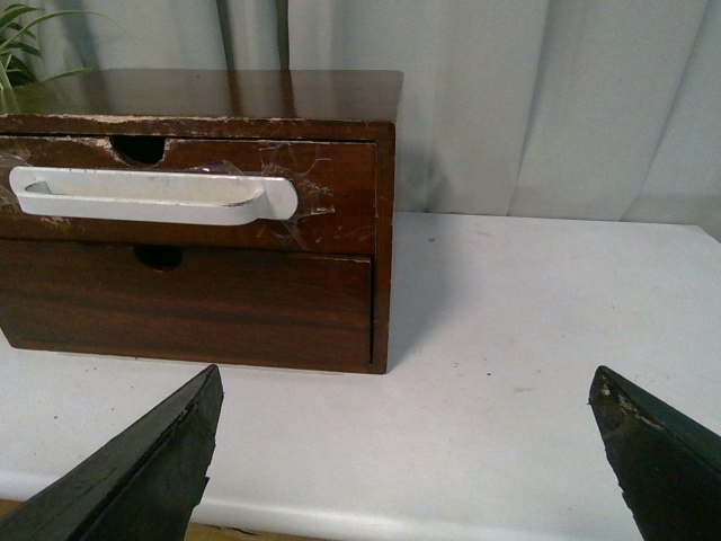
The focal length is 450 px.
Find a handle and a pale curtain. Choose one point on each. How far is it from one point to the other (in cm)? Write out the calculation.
Handle: at (153, 195), depth ≈ 29.9 cm
Pale curtain: at (542, 102), depth ≈ 54.6 cm
Difference across the image ≈ 39.5 cm
Depth difference = 54.6 − 29.9 = 24.7 cm
Straight-line distance = √(difference across the image² + depth difference²) = √(39.5² + 24.7²) = 46.6 cm
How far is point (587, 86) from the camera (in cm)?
52.9
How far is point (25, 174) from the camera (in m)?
0.300
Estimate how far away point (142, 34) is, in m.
0.559
